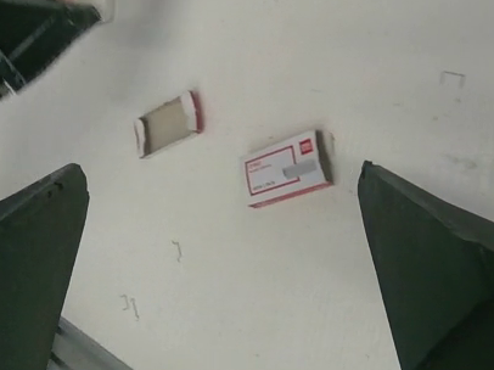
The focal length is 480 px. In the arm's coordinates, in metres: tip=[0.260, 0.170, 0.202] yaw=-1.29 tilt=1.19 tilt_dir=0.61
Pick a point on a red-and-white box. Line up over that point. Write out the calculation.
Red-and-white box: at (292, 167)
Where the gripper would land: (414, 192)
Gap right in the image ≈ -0.079 m
Gap up in the image ≈ 0.019 m
Image right, in the arm's axes = (cos(yaw), sin(yaw)) = (cos(-1.29), sin(-1.29)) = (0.277, -0.961)
Image up, in the arm's axes = (-sin(yaw), cos(yaw)) = (0.961, 0.277)
Move = gap right × image right + gap up × image up = -0.079 × (0.277, -0.961) + 0.019 × (0.961, 0.277) = (-0.004, 0.081) m
Goal = tip + move = (0.260, 0.170) + (-0.004, 0.081) = (0.256, 0.251) m
Distance to move = √((-0.004)² + 0.081²) = 0.081 m
Lined up already (within 0.02 m)? 0.081 ≥ 0.02, so no
